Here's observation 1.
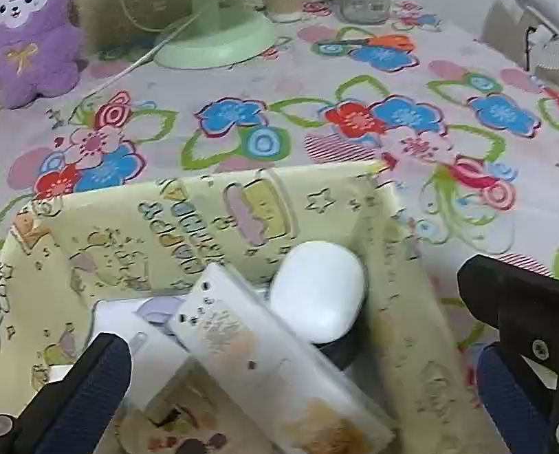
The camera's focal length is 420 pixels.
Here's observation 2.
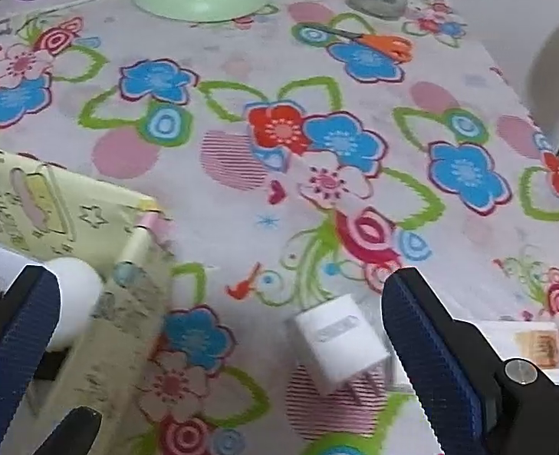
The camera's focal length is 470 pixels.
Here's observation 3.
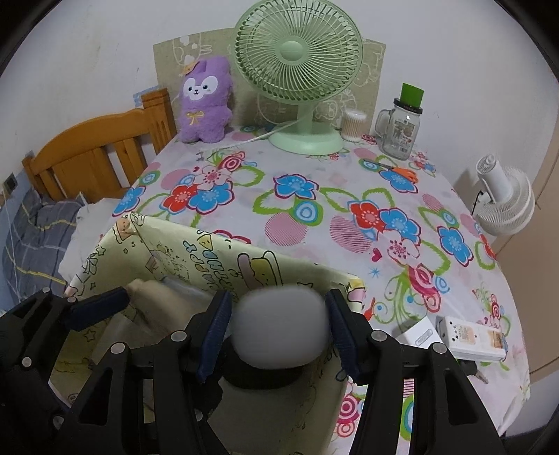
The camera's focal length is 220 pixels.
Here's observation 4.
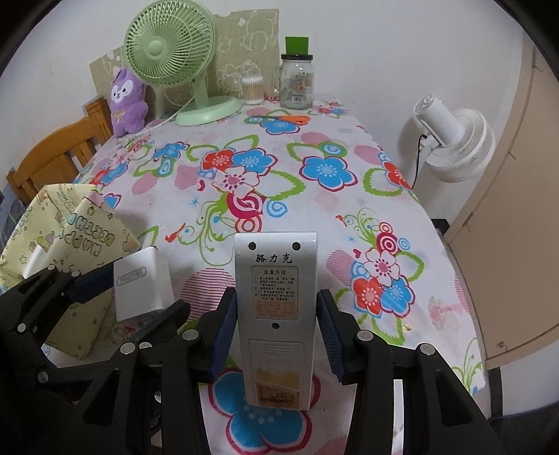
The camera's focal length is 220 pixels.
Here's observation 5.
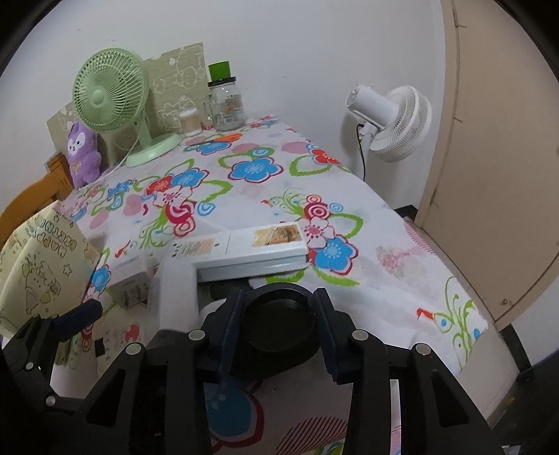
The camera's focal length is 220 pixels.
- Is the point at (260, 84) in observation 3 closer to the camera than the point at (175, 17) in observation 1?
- Yes.
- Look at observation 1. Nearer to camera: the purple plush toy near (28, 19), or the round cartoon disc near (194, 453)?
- The round cartoon disc.
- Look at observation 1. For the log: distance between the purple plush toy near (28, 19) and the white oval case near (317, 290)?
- 0.487m.
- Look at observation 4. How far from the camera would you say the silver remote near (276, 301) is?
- 0.108m.
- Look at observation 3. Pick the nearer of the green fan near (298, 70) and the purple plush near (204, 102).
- The green fan.
